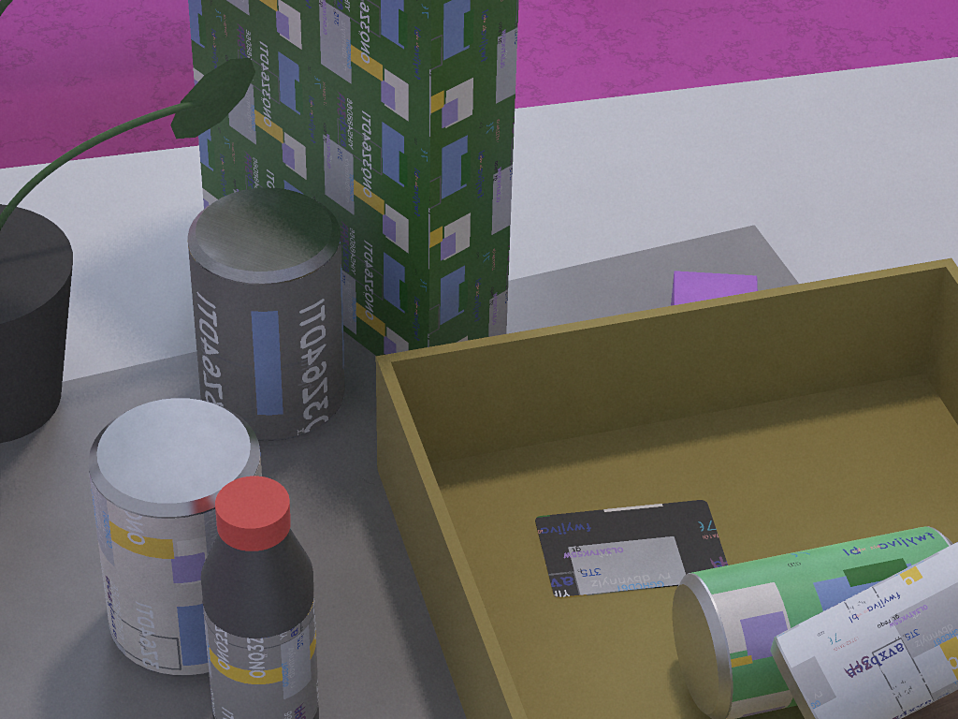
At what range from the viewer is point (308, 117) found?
3.719ft

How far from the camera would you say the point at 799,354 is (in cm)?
114.8

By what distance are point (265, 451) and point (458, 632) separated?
0.619ft

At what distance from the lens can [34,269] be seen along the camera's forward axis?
3.607 ft

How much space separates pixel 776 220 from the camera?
128.7cm

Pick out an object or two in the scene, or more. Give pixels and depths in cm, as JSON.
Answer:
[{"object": "can", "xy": [164, 522], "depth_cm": 95.2}]

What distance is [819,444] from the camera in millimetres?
1142

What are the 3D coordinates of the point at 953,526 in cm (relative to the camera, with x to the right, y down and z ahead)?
(23.1, 8.1, 110.0)

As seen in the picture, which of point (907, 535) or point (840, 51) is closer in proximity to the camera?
point (907, 535)

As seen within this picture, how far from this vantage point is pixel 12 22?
262.5 centimetres

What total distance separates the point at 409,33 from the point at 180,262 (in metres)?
0.27

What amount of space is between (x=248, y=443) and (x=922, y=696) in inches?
11.97

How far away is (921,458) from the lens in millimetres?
1136

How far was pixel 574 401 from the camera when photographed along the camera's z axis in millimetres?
1125

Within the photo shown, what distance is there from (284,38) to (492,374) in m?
0.20

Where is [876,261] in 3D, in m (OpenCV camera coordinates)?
(0.222, -0.055, 1.260)

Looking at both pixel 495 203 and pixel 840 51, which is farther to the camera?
pixel 840 51

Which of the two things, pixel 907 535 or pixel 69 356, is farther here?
pixel 69 356
